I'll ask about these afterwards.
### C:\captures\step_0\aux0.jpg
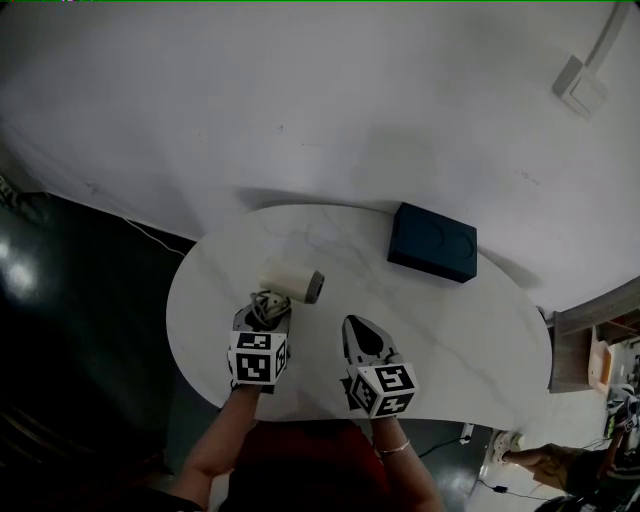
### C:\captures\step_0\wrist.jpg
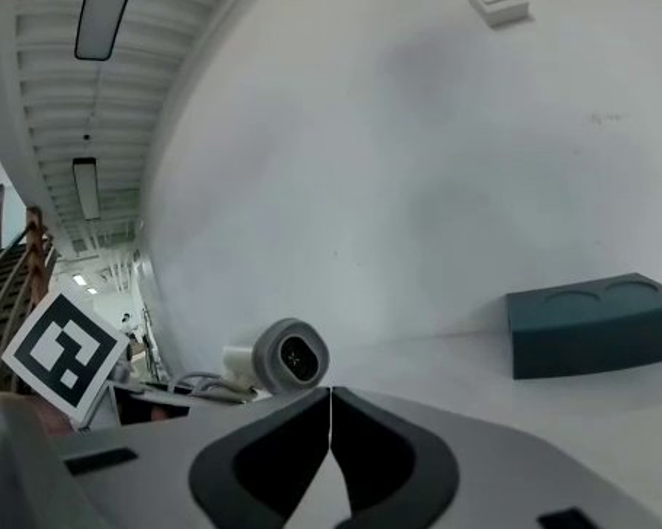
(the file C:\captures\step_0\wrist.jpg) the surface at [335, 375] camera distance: 39.6 cm.
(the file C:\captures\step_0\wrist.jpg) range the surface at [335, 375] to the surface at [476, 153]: 47.7 cm.
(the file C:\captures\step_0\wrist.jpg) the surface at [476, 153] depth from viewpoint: 31.2 cm.
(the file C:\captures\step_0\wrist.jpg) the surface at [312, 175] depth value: 52.5 cm.
